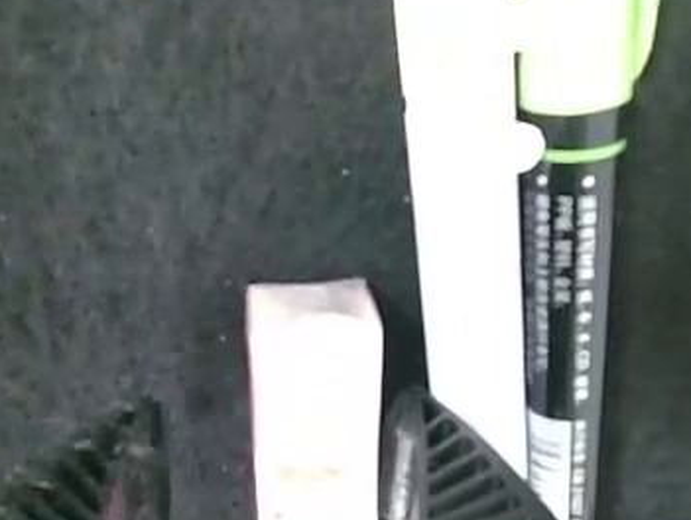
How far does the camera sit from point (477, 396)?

about 124 millimetres

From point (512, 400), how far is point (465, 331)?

about 13 millimetres

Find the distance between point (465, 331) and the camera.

about 120 millimetres

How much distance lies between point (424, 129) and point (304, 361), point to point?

about 31 millimetres

